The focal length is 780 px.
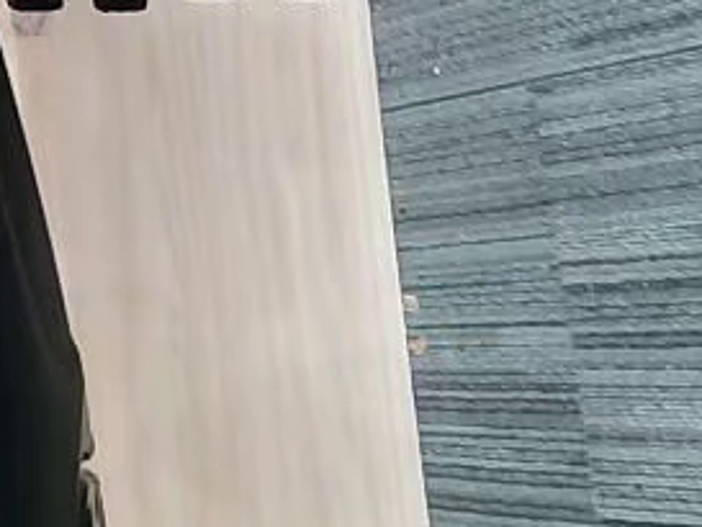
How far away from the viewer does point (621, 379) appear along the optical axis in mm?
633

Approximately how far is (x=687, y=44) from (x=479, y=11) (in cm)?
14.9

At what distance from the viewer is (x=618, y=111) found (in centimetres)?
62.2

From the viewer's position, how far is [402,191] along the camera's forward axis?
68.8 centimetres

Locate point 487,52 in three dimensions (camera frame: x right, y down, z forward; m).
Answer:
(0.108, -0.172, 0.654)

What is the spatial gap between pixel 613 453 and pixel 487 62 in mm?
306

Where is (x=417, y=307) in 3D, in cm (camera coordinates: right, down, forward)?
(5.2, 3.4, 68.7)

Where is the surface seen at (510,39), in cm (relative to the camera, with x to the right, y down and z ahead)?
(12.4, -18.0, 64.8)

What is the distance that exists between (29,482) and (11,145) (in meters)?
0.029

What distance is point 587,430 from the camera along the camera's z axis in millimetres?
644

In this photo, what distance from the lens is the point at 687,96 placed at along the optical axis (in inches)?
23.81

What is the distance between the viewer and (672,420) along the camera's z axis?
62.2cm

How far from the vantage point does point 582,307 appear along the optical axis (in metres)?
0.640

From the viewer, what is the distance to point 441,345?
681mm

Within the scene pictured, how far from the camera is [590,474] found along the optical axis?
2.116 feet
